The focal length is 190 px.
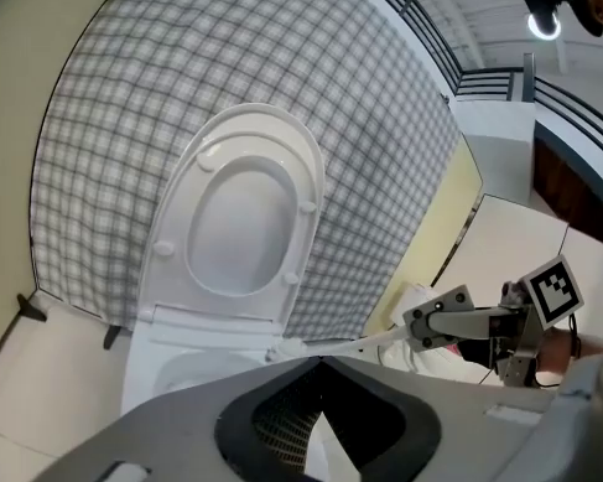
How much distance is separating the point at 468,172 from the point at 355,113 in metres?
1.22

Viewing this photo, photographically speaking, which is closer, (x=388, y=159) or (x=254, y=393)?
(x=254, y=393)

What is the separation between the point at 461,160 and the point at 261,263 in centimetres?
153.2

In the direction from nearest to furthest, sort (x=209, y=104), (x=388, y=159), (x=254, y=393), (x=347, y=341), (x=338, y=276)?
1. (x=254, y=393)
2. (x=209, y=104)
3. (x=388, y=159)
4. (x=338, y=276)
5. (x=347, y=341)

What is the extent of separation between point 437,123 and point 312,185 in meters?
1.03

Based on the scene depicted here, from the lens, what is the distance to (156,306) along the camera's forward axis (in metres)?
0.35

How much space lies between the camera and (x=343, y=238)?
860 mm

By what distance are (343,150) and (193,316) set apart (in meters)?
0.74

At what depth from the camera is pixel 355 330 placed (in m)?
1.22

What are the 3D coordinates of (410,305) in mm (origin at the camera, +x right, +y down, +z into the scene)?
(727, 423, 1089)

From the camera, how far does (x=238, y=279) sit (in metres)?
0.46

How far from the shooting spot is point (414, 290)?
1.10 meters

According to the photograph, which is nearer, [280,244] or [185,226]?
[185,226]

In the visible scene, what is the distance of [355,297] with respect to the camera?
42.42 inches

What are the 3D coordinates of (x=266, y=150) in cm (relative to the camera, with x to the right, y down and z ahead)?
(-7.4, -19.3, 38.0)

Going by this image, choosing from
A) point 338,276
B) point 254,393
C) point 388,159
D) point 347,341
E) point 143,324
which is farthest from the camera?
point 347,341

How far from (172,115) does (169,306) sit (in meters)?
0.55

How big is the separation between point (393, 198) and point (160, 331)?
1.05 meters

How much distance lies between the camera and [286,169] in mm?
402

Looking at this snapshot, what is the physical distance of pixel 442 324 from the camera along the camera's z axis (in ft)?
0.58

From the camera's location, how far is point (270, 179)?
1.486 ft

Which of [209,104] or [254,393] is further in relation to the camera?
[209,104]

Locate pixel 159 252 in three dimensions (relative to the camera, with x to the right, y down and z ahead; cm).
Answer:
(-27.6, 1.7, 31.7)
